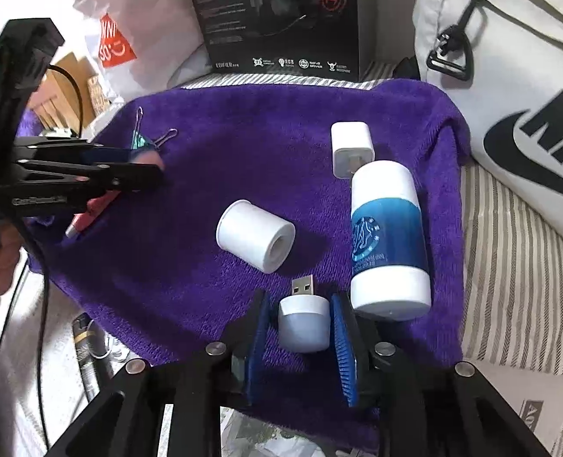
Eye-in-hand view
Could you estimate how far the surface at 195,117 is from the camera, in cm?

23.9cm

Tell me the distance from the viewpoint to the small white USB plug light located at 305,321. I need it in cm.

10.6cm

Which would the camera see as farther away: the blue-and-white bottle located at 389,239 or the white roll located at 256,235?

the white roll

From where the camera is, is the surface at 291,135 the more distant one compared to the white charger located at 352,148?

yes

